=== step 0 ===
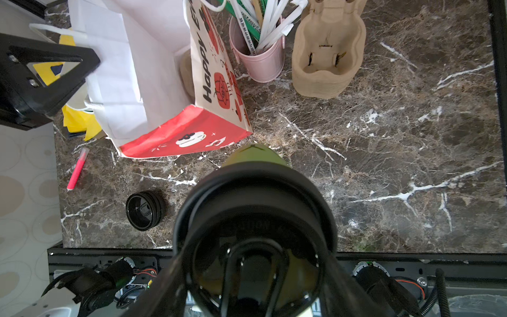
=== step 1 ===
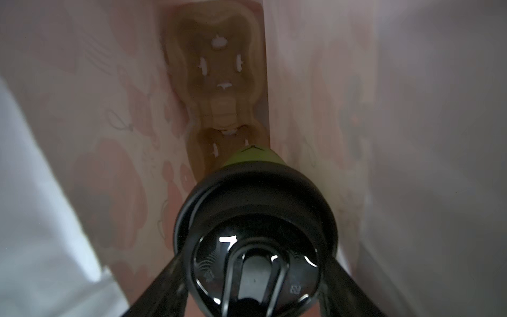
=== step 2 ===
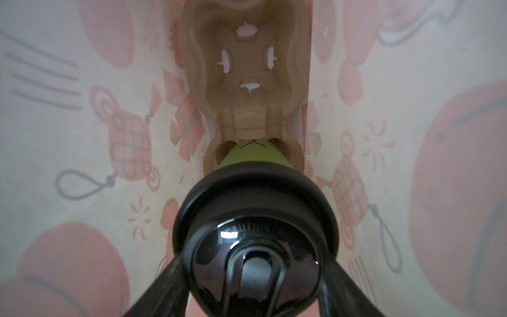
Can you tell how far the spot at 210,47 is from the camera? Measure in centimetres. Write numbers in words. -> Sixteen centimetres.
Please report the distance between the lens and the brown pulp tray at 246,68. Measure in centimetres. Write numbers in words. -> Eighteen centimetres.
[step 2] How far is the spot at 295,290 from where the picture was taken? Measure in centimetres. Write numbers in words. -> Eight centimetres.
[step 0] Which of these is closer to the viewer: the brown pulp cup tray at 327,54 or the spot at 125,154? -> The spot at 125,154.
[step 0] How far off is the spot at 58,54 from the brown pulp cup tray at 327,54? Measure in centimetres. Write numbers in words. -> Thirty-seven centimetres.
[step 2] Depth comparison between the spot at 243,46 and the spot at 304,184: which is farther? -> The spot at 243,46.
